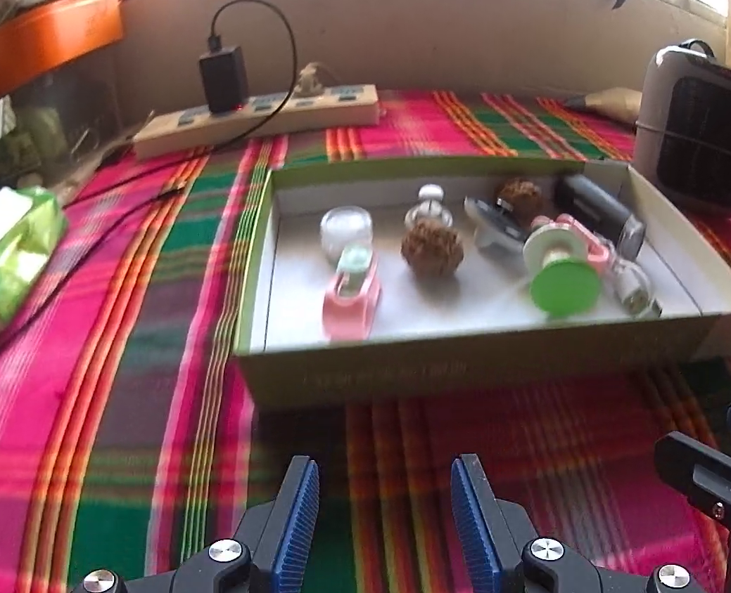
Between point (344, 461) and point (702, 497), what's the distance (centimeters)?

Somewhere around 11.9 centimeters.

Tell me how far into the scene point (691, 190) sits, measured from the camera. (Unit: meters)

Depth: 0.265 meters.

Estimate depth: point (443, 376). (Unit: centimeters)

I'd estimate 15.2 centimeters.

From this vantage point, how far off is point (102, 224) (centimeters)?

It's roughly 29.4 centimeters from the lens.

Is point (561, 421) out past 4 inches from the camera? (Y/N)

Y.

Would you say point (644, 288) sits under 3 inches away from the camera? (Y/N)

N.

